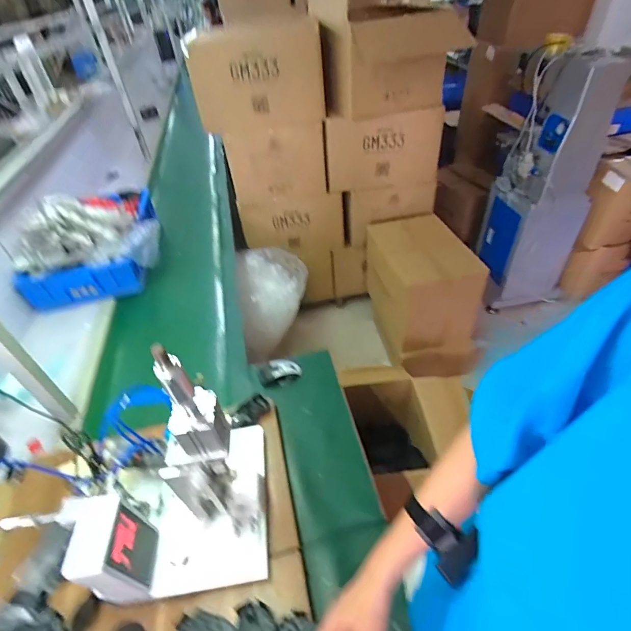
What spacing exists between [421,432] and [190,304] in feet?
4.551

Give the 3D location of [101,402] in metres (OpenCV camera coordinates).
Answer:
(-0.935, 0.380, 1.651)

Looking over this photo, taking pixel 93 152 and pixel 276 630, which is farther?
pixel 93 152

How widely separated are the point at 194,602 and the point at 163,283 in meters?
1.613

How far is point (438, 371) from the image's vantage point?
1859 mm

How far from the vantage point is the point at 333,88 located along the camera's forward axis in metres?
1.595

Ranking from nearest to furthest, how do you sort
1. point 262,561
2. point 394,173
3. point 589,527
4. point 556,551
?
point 589,527
point 556,551
point 262,561
point 394,173

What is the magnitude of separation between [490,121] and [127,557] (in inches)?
95.54

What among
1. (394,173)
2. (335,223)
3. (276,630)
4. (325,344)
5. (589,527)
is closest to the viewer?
(589,527)

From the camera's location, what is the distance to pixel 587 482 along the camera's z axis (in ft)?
0.903

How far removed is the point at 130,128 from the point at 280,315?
148.1cm

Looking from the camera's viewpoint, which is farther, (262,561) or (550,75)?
(550,75)

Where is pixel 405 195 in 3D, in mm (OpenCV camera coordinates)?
(432, -576, 1813)

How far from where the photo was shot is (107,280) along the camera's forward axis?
1347 mm

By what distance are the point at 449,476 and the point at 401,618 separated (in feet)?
1.181

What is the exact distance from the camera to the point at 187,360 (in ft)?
6.661

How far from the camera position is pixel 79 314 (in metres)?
1.357

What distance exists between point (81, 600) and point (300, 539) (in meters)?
0.406

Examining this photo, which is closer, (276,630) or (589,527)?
(589,527)

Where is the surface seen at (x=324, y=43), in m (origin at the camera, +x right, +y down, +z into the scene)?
(0.035, -1.058, 1.467)

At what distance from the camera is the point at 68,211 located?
1.297 m

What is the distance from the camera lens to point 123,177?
2.293 metres

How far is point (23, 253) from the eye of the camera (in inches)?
51.99
